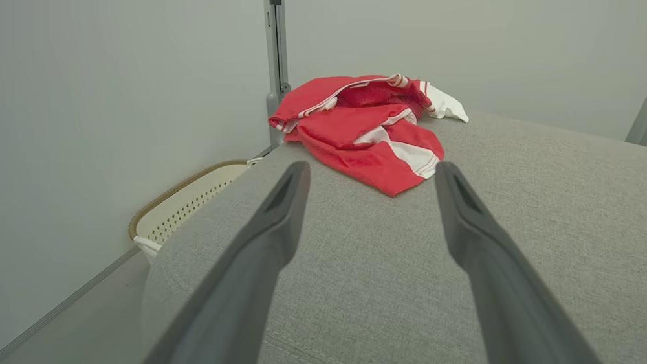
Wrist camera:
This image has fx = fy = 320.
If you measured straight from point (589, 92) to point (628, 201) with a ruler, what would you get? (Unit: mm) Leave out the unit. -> 520
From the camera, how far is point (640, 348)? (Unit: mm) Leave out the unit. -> 197
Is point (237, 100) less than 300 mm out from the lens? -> no
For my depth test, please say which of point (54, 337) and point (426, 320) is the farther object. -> point (54, 337)
